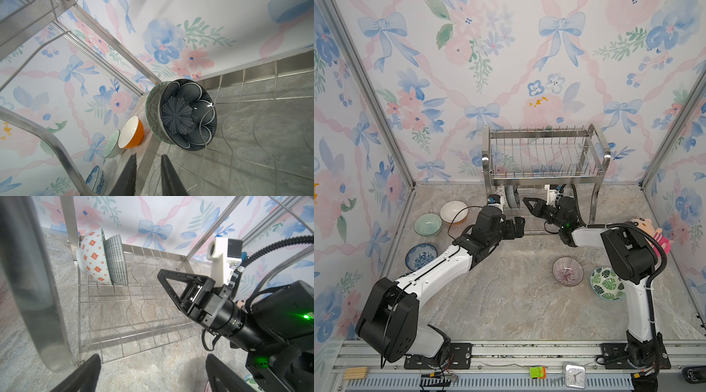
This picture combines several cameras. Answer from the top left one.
Distance from the end of the fingers to the navy petal bowl seen at (186, 115), please. Answer in centimetres. Reply in plain English. Answer: Distance from the fingertips to the navy petal bowl seen at (186, 115): 16.1 centimeters.
